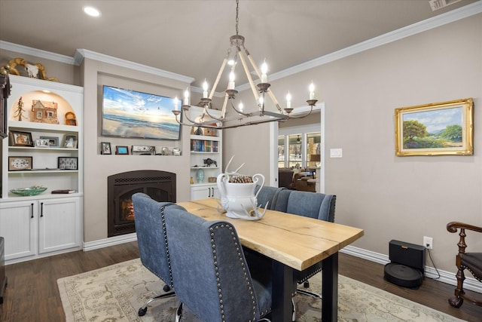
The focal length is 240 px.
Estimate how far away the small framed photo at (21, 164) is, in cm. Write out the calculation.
Edges: (8, 163), (32, 163)
Actual span ≈ 30.9 cm
Span in pixels = 32 - 8 = 24 px
Depth = focal length · actual span / span in pixels = 240 · 30.9 / 24 = 309.0 cm
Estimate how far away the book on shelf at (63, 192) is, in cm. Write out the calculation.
Edges: (51, 192), (76, 191)
Actual span ≈ 33.5 cm
Span in pixels = √((76 - 51)² + (192 - 191)²) = 25 px
Depth = focal length · actual span / span in pixels = 240 · 33.5 / 25 = 321.6 cm
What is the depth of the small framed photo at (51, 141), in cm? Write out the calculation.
Edges: (39, 138), (58, 139)
Actual span ≈ 27.0 cm
Span in pixels = √((58 - 39)² + (139 - 138)²) = 19 px
Depth = focal length · actual span / span in pixels = 240 · 27.0 / 19 = 341.1 cm
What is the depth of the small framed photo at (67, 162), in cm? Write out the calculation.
Edges: (57, 163), (78, 163)
Actual span ≈ 29.5 cm
Span in pixels = 78 - 57 = 21 px
Depth = focal length · actual span / span in pixels = 240 · 29.5 / 21 = 337.1 cm
